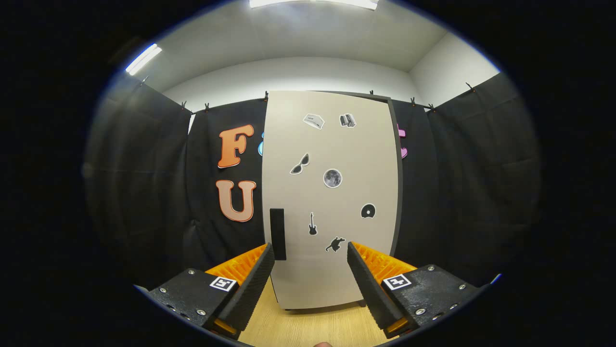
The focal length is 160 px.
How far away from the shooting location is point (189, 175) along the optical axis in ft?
2.842

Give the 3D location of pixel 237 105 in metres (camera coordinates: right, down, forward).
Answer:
(-0.541, -0.614, 0.923)

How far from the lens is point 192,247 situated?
771 mm

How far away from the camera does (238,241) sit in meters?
0.898

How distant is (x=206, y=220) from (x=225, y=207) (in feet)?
0.711

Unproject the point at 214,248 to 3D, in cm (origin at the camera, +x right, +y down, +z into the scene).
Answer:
(-71.0, 57.5, 88.6)

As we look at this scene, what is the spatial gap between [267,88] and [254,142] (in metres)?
0.622

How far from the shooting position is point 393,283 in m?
0.062

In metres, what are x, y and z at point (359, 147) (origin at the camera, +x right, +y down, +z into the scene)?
(0.114, -0.090, 0.362)

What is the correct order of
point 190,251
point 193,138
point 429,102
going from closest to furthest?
point 190,251
point 193,138
point 429,102

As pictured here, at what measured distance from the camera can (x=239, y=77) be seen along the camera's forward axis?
3.435ft

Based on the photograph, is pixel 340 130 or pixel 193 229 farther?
pixel 193 229

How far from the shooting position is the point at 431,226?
0.852 meters

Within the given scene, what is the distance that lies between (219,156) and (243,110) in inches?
15.61

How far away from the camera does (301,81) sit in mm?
1085

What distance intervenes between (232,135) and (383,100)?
2.972 feet

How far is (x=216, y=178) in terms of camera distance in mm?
913

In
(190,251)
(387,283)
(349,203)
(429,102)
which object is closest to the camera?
(387,283)

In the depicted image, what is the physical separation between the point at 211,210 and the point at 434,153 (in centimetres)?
164.2

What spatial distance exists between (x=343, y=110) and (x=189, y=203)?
1.133 m

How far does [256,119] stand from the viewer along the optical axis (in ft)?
2.953

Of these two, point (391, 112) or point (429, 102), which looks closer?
point (391, 112)

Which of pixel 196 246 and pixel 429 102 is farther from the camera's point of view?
pixel 429 102
